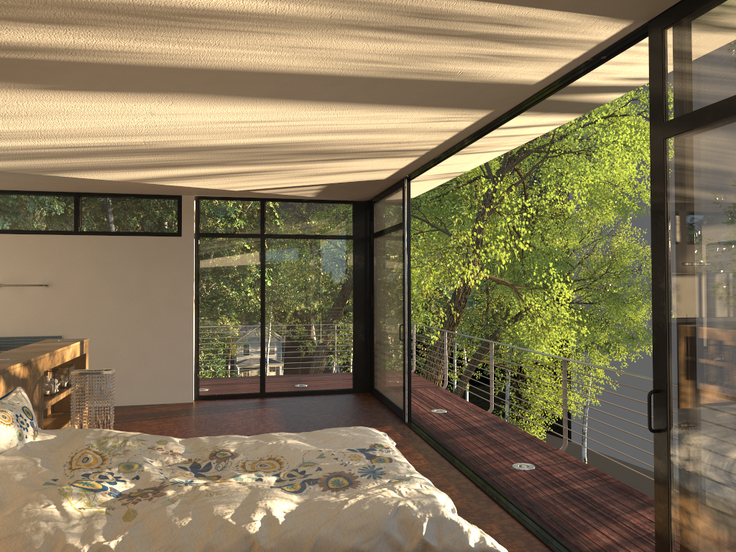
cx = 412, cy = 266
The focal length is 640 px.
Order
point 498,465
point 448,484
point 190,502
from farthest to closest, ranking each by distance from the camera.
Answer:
point 498,465
point 448,484
point 190,502

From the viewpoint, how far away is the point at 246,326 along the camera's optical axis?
7867 mm

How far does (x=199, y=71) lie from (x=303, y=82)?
0.47 m

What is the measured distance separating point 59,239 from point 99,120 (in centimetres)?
522

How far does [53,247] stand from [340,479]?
6.01 metres

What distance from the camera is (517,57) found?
2.81 m

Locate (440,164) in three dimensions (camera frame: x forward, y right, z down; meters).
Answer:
(5.97, 0.26, -0.95)

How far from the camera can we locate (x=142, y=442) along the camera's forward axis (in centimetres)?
306

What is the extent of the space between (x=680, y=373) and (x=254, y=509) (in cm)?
165

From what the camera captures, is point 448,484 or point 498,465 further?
point 498,465

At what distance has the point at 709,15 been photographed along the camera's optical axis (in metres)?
2.25

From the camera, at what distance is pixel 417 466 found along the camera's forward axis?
493 centimetres

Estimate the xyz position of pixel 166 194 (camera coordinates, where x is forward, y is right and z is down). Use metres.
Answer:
(7.38, -2.86, -0.84)

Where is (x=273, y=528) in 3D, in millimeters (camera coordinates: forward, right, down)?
(2182, -478, 900)

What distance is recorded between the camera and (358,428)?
3592 mm

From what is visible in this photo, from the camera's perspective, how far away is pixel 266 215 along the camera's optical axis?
26.1ft

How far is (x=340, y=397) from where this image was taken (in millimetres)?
7862

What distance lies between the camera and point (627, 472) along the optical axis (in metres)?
39.4

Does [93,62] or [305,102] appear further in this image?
[305,102]

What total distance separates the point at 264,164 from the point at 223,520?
2840mm

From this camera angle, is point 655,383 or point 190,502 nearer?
point 190,502

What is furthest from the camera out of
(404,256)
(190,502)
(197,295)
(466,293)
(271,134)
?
(466,293)

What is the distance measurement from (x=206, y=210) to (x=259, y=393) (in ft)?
7.69
